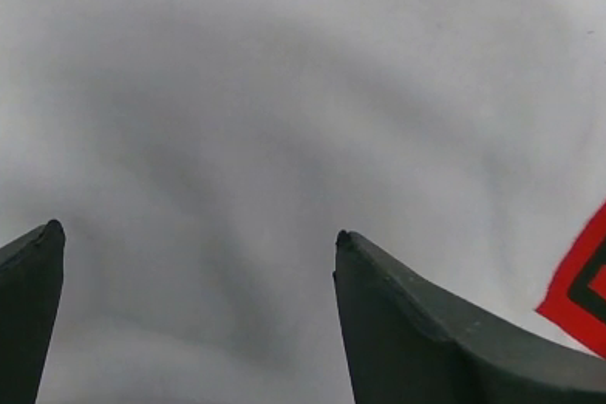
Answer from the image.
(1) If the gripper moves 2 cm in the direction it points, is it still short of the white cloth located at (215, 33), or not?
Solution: Yes.
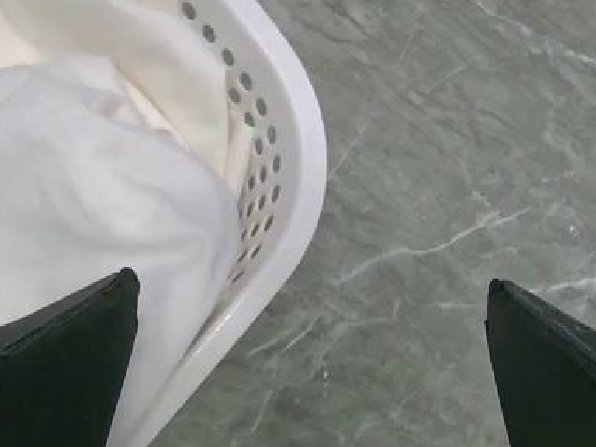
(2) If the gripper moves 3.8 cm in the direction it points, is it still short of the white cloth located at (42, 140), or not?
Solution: Yes.
